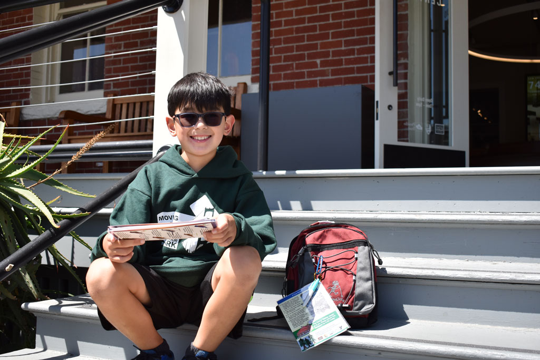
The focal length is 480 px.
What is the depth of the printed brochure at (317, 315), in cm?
152.9
